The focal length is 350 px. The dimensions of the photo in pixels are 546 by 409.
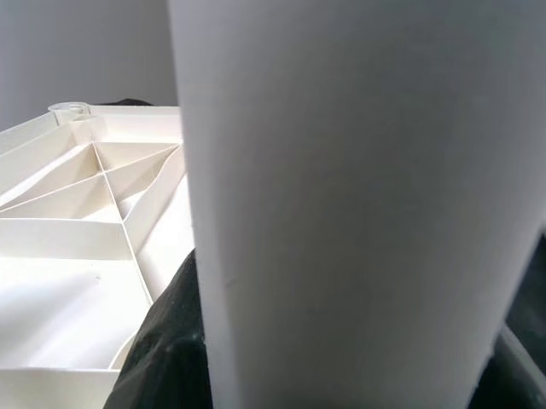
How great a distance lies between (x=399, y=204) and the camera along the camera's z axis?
0.160 feet

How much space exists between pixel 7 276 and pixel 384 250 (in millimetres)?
272

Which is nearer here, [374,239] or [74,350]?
[374,239]

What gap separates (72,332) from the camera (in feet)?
0.604

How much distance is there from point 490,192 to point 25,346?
21.4cm

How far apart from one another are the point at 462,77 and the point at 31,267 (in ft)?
0.944

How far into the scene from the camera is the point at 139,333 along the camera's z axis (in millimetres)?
63

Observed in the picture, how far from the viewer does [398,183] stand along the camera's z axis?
1.88 inches

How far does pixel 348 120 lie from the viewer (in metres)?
0.045

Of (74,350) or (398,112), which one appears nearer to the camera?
(398,112)

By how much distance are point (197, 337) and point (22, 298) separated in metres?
0.205

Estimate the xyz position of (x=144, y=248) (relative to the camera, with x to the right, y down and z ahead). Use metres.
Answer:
(-0.096, 0.036, 0.257)

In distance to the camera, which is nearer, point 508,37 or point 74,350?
point 508,37

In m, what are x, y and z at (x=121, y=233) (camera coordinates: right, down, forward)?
(-0.108, 0.023, 0.245)

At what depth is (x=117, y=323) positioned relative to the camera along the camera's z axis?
19.0 cm

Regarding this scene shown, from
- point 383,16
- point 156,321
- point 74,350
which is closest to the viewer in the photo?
point 383,16

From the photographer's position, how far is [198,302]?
2.60 inches

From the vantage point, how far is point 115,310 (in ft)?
0.653

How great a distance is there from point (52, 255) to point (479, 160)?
0.284 m

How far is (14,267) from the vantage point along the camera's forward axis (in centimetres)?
24.5

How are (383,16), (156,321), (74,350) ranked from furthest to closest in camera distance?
(74,350), (156,321), (383,16)

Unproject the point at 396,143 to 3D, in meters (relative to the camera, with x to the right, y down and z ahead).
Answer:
(0.016, -0.008, 0.046)
